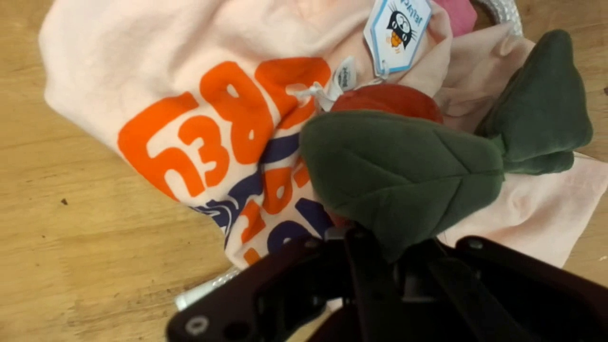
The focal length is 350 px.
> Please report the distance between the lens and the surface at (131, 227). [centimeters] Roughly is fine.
about 23 cm
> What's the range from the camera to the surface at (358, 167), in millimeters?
about 118 mm
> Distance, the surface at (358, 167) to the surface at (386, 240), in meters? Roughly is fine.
about 0.03 m
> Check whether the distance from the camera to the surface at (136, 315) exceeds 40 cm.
no
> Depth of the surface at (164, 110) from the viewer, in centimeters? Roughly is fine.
about 18 cm
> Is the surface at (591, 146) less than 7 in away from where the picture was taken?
no
